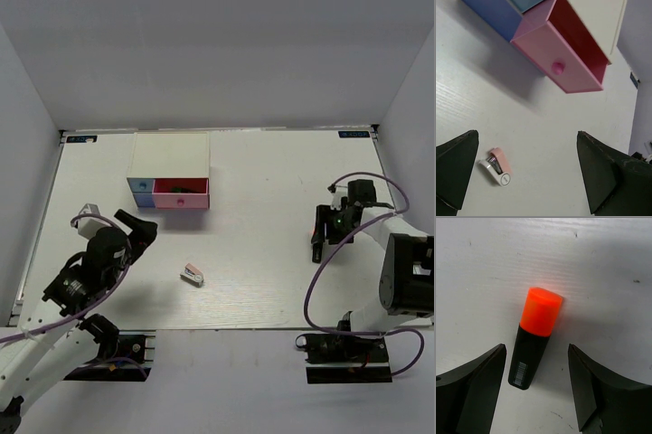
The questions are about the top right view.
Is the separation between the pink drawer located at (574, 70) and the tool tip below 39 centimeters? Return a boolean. true
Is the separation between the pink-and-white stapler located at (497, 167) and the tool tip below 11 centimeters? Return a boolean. false
